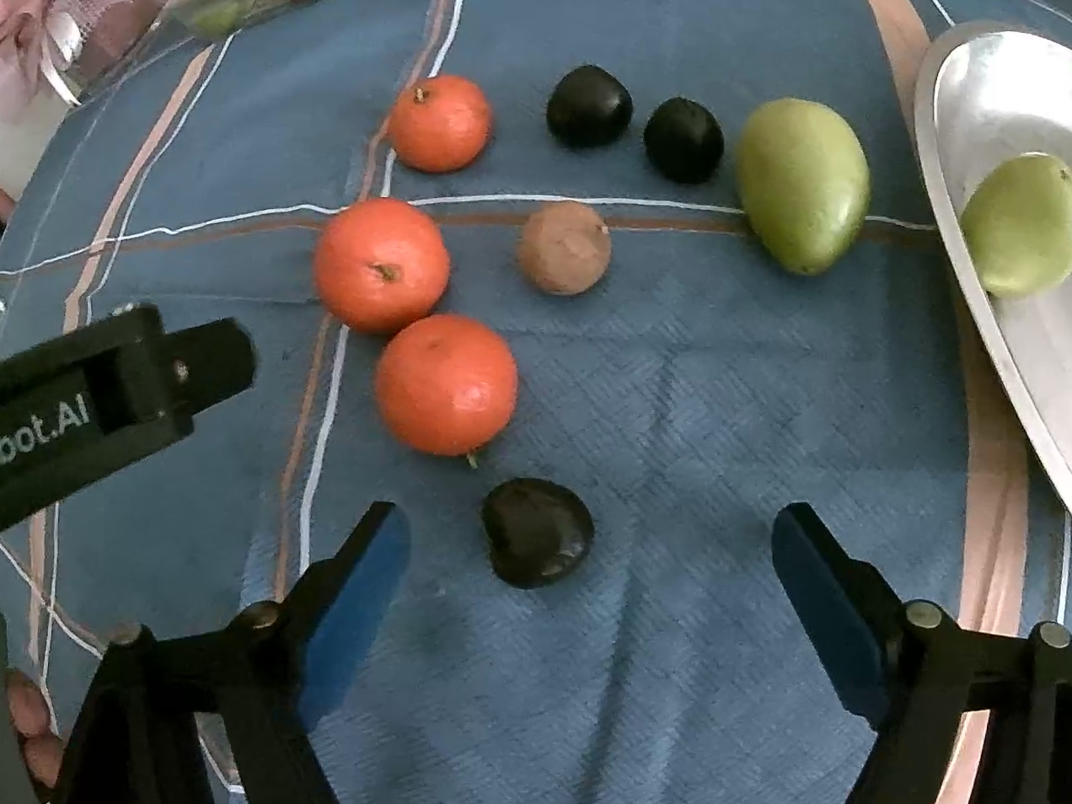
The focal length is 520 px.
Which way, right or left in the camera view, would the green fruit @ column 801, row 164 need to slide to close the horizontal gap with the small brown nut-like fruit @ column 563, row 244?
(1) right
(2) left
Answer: (2)
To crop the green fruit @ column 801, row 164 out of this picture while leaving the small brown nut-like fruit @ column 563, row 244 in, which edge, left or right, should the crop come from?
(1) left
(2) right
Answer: (2)
